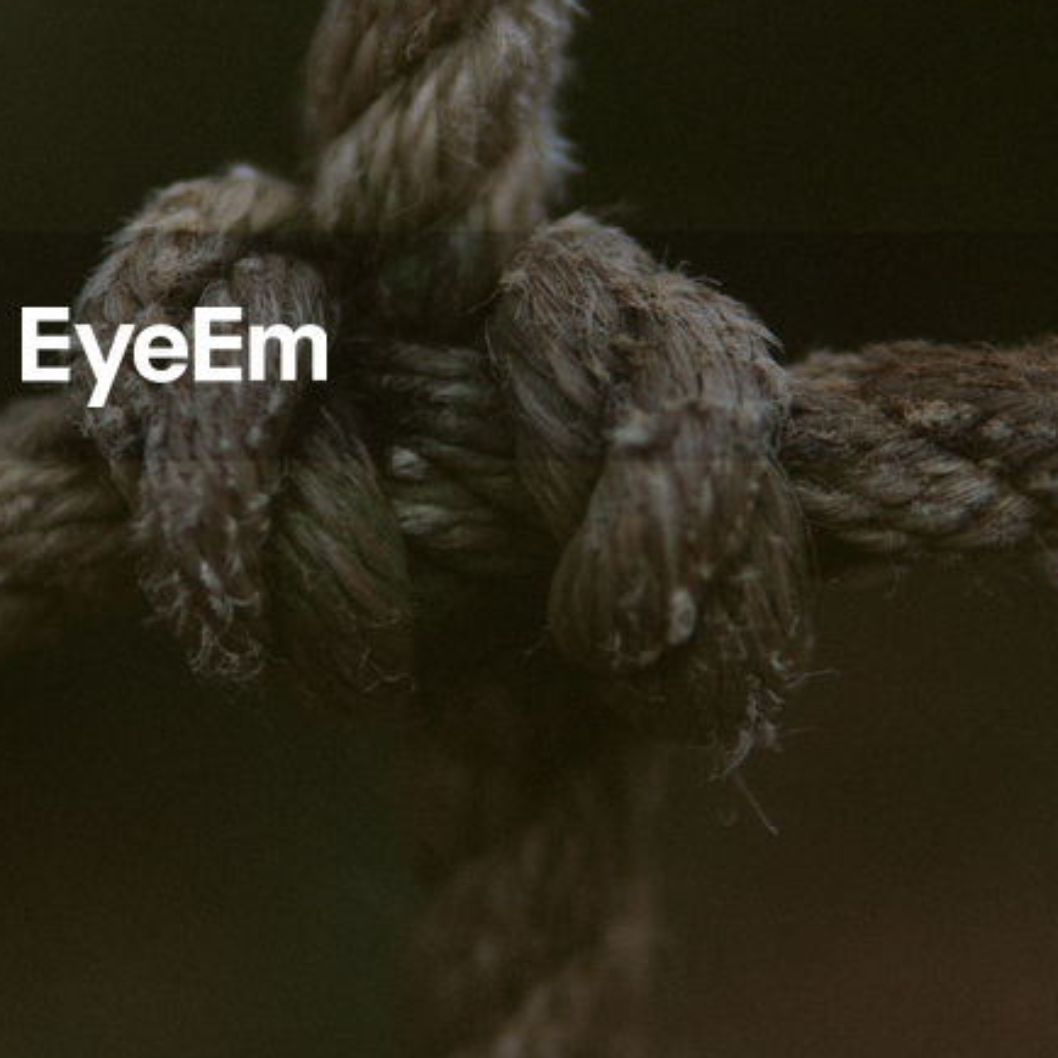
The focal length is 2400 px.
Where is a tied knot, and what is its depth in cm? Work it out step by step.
Location: (552, 393)
Endpoints: (79, 313), (803, 554)
Apparent size = √((803 − 79)² + (554 − 313)²) = 763 px
Real size ≈ 4.5 cm
Distance = focal length × real size / apparent size = 2400 × 4.5 / 763 = 14.2 cm
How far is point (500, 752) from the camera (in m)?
0.159
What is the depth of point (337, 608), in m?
0.143
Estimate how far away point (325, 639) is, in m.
0.145
